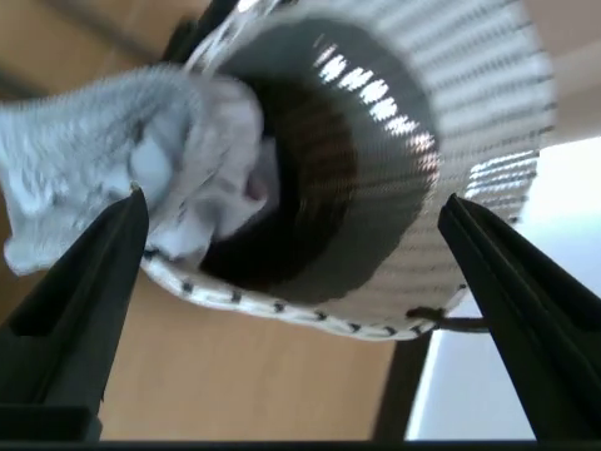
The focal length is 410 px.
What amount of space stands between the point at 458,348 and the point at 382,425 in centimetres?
23.7

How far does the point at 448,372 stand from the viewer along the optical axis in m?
0.84

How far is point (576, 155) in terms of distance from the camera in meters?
0.80

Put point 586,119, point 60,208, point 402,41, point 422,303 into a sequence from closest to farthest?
point 60,208
point 422,303
point 402,41
point 586,119

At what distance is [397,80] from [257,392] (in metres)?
0.60

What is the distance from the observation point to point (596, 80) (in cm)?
67.8

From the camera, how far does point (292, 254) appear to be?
0.74 metres

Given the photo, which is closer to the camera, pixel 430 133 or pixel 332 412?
pixel 430 133

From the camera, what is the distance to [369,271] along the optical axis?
0.53 meters

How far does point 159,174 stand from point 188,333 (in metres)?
0.53

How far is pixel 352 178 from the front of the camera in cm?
73.5

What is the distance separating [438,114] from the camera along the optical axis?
61.2 cm

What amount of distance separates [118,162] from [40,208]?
0.161ft

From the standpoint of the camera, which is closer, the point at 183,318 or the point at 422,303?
the point at 422,303

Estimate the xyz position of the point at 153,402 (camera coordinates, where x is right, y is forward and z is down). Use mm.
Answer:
(-247, 658, 298)

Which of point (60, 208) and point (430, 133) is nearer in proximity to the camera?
point (60, 208)

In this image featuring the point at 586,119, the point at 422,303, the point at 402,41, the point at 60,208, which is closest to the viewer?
the point at 60,208

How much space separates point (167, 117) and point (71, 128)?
0.04 metres

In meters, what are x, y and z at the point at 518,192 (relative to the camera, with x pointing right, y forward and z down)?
(0.244, 0.473, -0.037)

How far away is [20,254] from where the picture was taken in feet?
0.69

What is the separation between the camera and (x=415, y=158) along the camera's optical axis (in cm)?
64.4

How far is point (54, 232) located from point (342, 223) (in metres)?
0.53

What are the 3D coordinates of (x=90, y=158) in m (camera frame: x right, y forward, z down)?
(-0.107, 0.199, -0.034)
